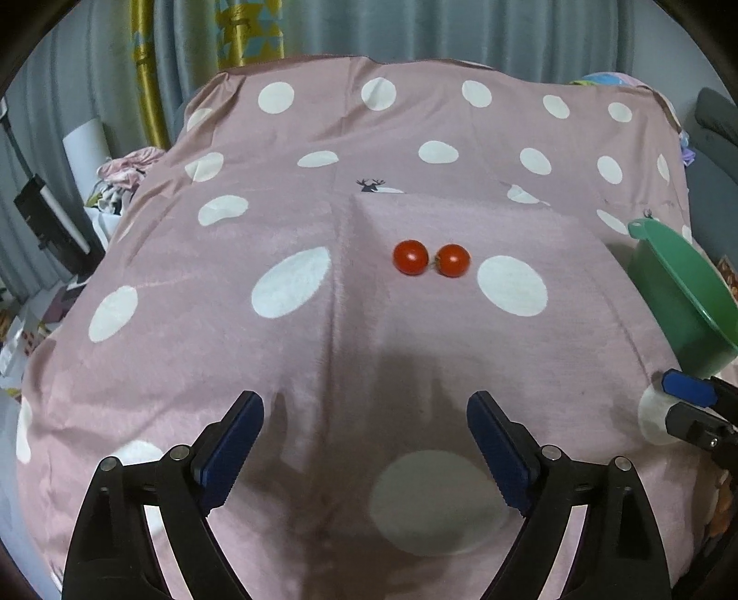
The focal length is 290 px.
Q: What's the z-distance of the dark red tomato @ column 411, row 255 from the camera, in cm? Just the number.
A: 22.1
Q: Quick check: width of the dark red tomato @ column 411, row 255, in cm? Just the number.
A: 2.9
